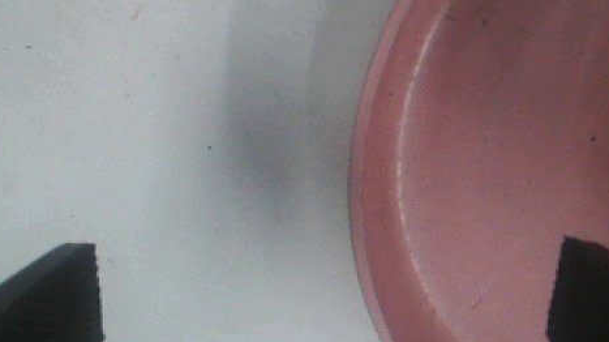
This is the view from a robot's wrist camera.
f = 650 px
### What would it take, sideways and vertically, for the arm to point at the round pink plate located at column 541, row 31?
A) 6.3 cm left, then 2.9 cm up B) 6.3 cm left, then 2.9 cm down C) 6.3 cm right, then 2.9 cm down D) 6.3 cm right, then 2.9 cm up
D)

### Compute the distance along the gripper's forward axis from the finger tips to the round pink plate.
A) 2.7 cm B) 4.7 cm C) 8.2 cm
C)

